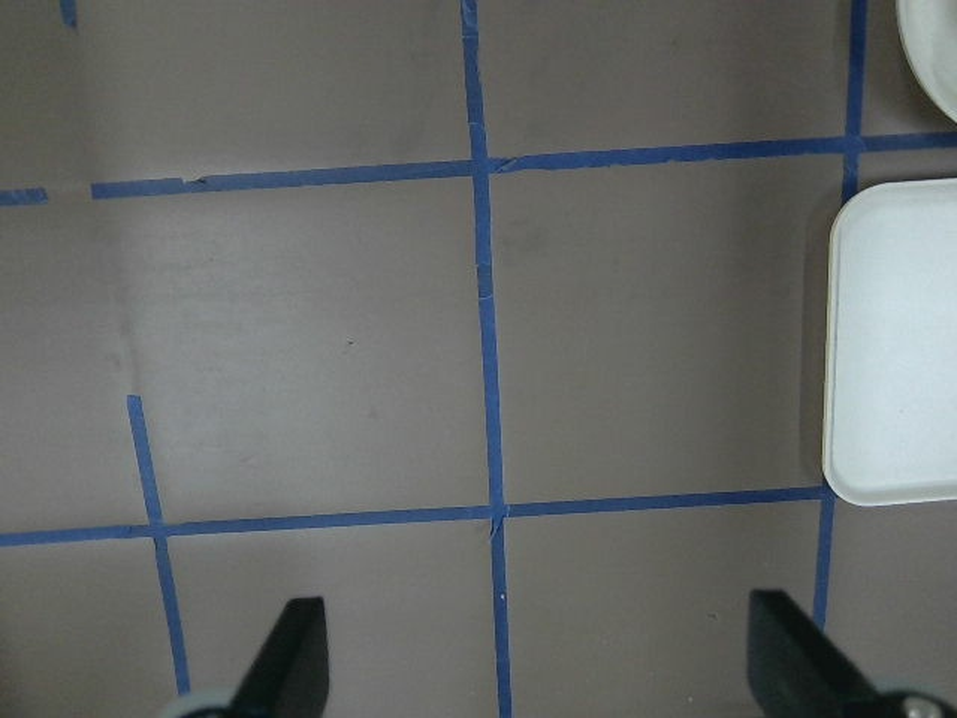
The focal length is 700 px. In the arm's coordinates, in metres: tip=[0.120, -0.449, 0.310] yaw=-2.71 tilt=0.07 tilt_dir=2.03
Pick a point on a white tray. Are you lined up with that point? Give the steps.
White tray: at (897, 343)
Where the gripper would land: (498, 361)
Offset right in the image ≈ 0.273 m
Offset up in the image ≈ 0.005 m
Image right, in the arm's axes = (cos(yaw), sin(yaw)) = (cos(-2.71), sin(-2.71)) = (-0.908, -0.418)
Image up, in the arm's axes = (-sin(yaw), cos(yaw)) = (0.418, -0.908)
Move = offset right · image right + offset up · image up = 0.273 · (-0.908, -0.418) + 0.005 · (0.418, -0.908) = (-0.246, -0.119) m
Goal = tip + move = (0.120, -0.449) + (-0.246, -0.119) = (-0.126, -0.568) m
Length of the move = √((-0.246)² + (-0.119)²) = 0.273 m
Lined up (within 0.02 m)? 0.273 ≥ 0.02, so no
